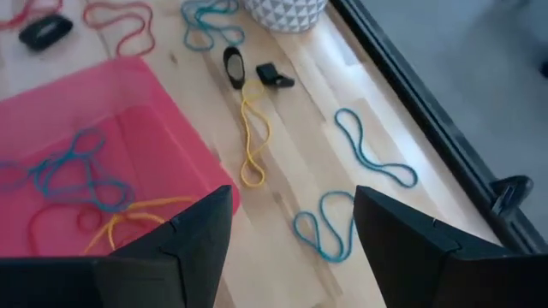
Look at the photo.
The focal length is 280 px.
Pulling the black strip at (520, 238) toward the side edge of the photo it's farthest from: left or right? left
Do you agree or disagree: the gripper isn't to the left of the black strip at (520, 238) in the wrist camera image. disagree
